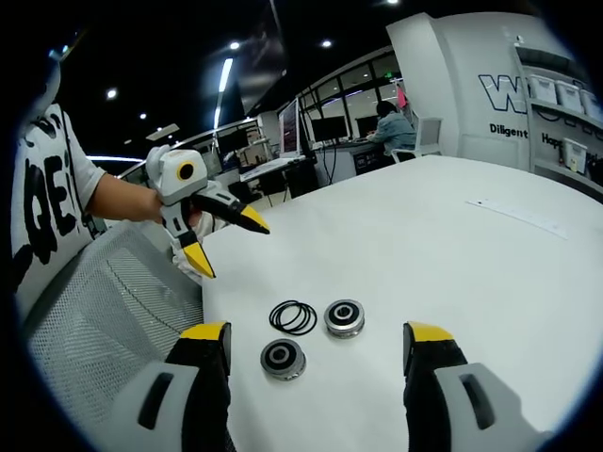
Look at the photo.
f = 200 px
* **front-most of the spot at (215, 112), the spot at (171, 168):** spot at (171, 168)
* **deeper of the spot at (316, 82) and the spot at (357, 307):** spot at (316, 82)
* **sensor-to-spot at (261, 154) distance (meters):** 4.15
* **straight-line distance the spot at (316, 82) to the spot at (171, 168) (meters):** 4.62
